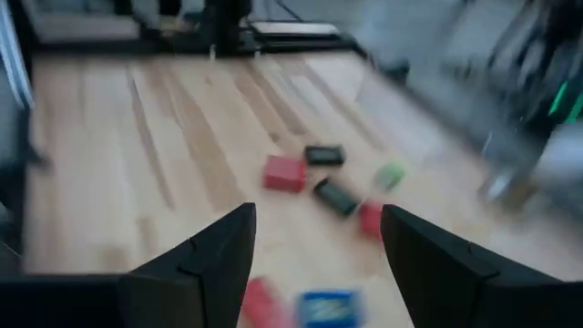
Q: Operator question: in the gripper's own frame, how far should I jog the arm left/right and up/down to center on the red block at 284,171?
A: The gripper should go 0.02 metres to the left and 0.10 metres down.
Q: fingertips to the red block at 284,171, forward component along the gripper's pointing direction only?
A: 0.29 metres ahead.
